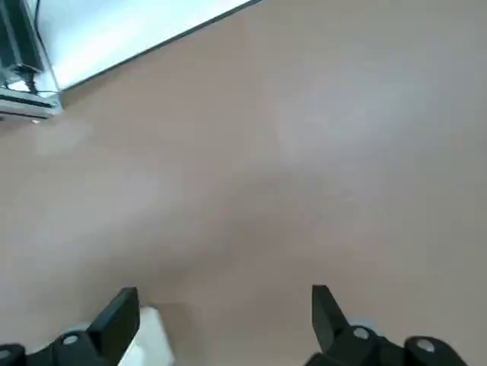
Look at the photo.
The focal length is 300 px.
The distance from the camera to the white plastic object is 58 centimetres.
